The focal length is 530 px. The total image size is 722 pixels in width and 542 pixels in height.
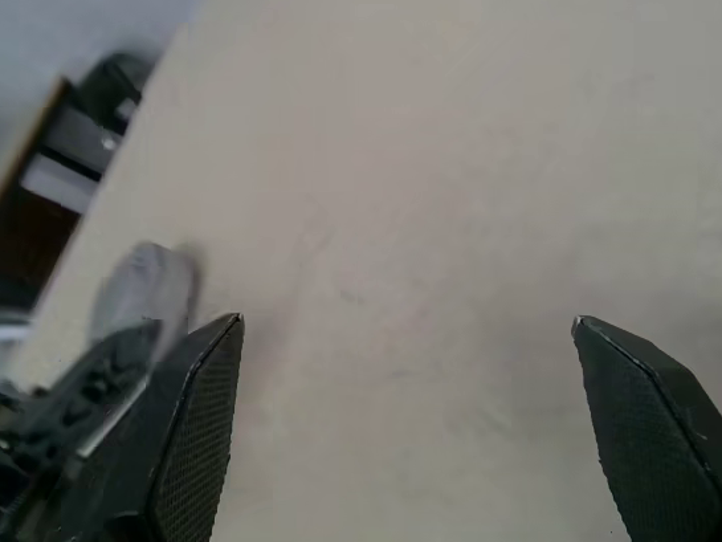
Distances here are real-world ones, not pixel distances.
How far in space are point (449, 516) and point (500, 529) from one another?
18 mm

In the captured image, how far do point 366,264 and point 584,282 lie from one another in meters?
0.102

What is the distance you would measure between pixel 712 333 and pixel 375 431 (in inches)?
4.41

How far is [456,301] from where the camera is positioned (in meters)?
0.191

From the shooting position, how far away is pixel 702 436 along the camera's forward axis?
6.9 centimetres

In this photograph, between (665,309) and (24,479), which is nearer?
(665,309)

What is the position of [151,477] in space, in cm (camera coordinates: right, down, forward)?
(-2.5, 2.5, 6.3)

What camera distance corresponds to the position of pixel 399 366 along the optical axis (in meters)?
0.199

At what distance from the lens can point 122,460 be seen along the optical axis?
0.066 m

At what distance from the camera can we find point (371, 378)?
206 mm

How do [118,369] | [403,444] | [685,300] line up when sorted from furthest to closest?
[118,369], [403,444], [685,300]

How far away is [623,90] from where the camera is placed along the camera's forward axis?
6.99 inches

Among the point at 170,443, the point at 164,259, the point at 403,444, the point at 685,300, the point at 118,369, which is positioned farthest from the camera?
the point at 164,259

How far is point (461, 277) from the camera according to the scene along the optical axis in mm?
194

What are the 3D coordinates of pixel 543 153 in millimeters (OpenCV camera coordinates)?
(67, -43, 189)

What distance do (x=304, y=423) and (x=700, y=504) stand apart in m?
0.170

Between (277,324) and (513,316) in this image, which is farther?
(277,324)

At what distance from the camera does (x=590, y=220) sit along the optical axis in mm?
164

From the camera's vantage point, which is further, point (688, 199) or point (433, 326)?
point (433, 326)

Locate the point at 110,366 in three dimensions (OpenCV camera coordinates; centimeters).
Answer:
(-11.7, 4.5, 24.2)

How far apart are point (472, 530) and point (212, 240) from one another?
0.865ft

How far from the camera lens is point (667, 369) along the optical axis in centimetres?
8.1

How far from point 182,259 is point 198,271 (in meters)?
0.021
